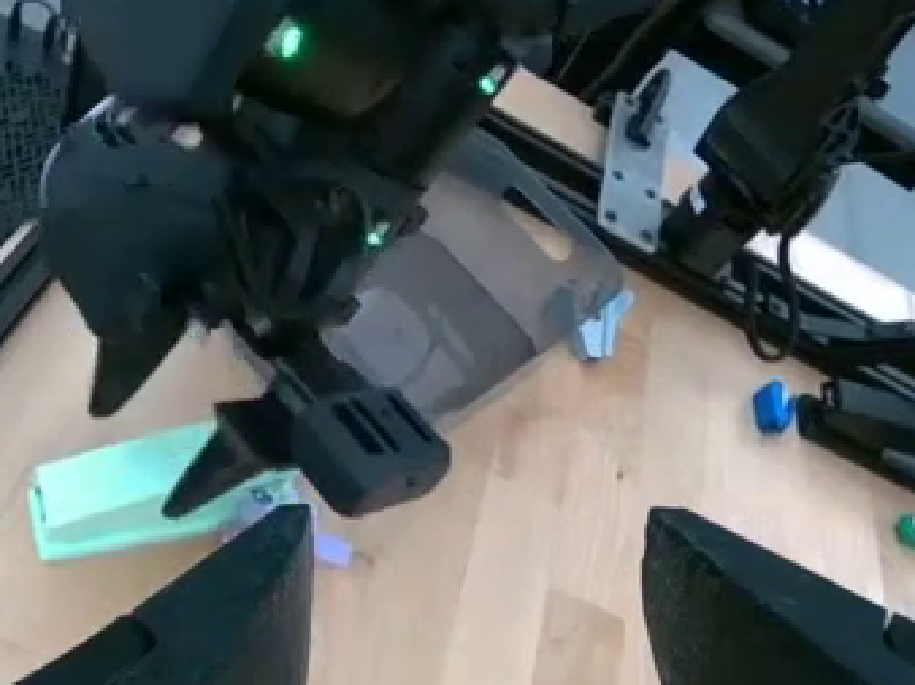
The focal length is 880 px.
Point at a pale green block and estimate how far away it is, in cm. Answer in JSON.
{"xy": [98, 491], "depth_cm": 35.7}
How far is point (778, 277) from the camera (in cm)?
68.7
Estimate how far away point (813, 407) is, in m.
0.625
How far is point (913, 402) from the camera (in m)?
0.644
